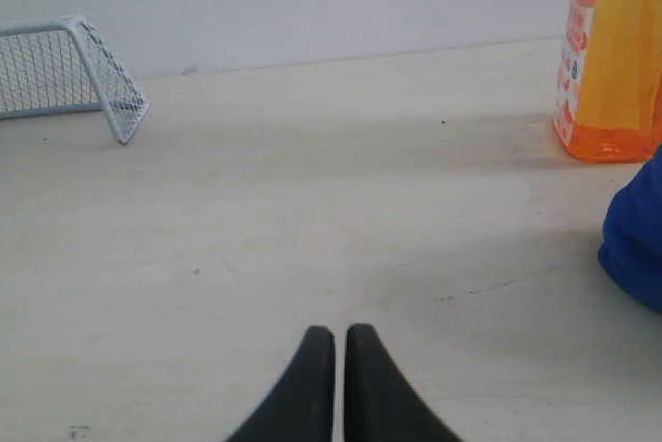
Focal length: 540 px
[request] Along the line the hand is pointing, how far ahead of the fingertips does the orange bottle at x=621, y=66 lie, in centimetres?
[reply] I'd say 29.9 centimetres.
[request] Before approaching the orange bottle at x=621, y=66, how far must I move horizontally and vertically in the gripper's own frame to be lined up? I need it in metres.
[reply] The gripper should go 0.203 metres right and 0.040 metres up.
